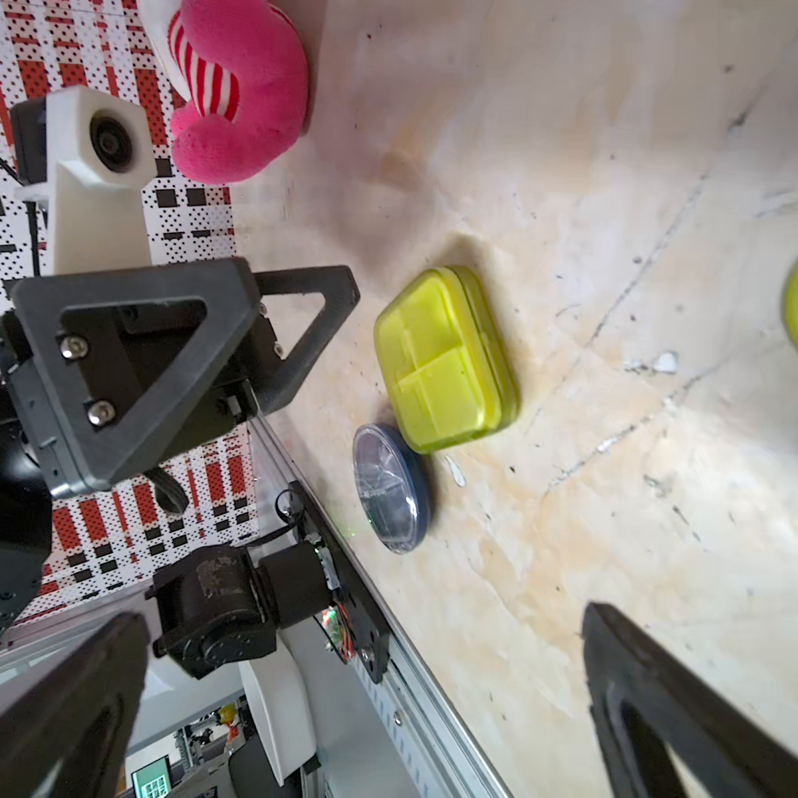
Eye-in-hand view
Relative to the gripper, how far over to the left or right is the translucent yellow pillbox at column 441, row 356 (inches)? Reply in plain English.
I need to move sideways to line up with the translucent yellow pillbox at column 441, row 356, and the move is 1.3 in to the right.
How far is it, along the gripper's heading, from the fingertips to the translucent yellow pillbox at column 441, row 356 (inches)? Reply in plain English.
The forward distance from the fingertips along the gripper's axis to the translucent yellow pillbox at column 441, row 356 is 4.4 in.
